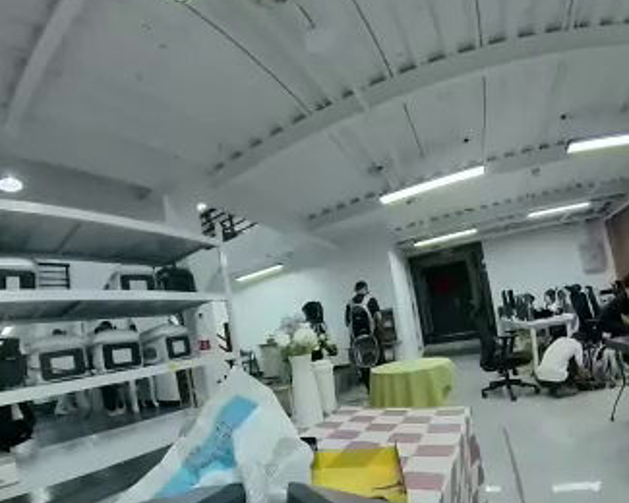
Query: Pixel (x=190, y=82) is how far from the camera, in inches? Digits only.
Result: 79.5
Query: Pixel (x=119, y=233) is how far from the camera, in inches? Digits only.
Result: 61.6
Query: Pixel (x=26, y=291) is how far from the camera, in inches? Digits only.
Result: 35.8
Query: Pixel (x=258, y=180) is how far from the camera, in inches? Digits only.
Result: 142.5
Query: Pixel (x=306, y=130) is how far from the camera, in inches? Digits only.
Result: 105.4
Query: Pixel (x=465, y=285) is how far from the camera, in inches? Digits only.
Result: 214.6
